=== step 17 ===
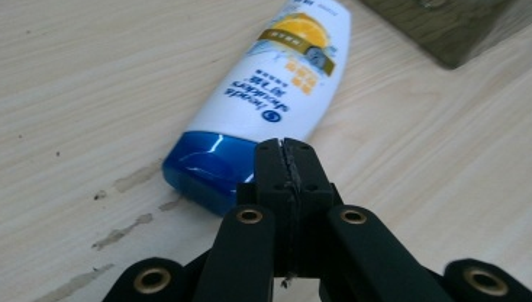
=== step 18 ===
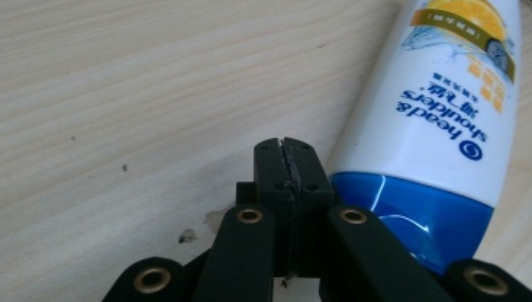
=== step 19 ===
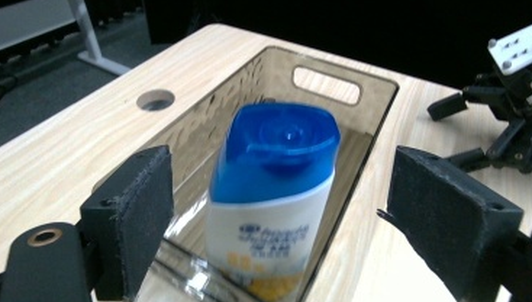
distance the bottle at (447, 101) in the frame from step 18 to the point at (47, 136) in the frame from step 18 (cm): 15.2
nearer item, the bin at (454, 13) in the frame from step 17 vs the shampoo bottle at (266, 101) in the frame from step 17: shampoo bottle
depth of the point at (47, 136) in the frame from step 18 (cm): 12.2
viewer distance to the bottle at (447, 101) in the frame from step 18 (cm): 11.0
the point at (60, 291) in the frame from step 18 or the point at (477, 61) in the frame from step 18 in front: point at (60, 291) in the frame from step 18
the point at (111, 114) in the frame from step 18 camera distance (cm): 13.1
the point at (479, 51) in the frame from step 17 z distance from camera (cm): 25.1
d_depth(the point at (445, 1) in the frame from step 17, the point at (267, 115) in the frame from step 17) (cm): 6.9
